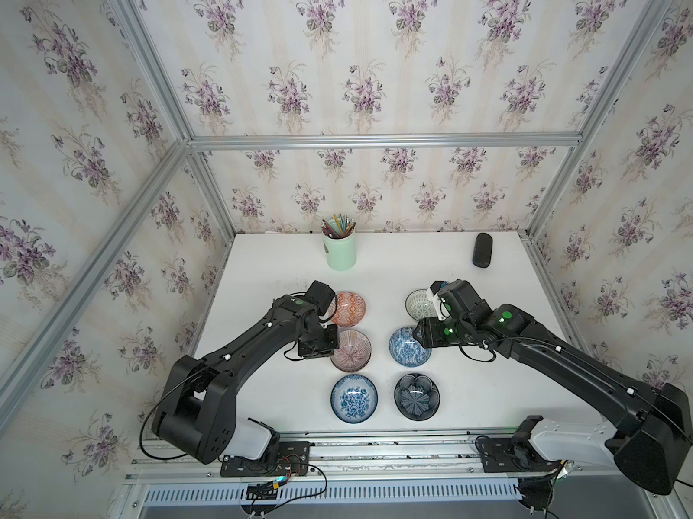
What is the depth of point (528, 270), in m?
1.127
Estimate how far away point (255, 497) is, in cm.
72.4
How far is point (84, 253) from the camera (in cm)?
64.2
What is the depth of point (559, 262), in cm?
112.1
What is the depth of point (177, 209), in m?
0.942
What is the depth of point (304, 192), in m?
1.142
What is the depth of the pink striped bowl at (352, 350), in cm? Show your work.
Edge pixels: (345, 371), (359, 330)
Real size ≈ 11.4 cm
Size in the image = √((359 − 345)² + (371 − 330)²) = 43 px
Focal length ≈ 320 px
Depth = focal length × real size ÷ size in the image = 320 × 11.4 ÷ 43 = 84.8 cm
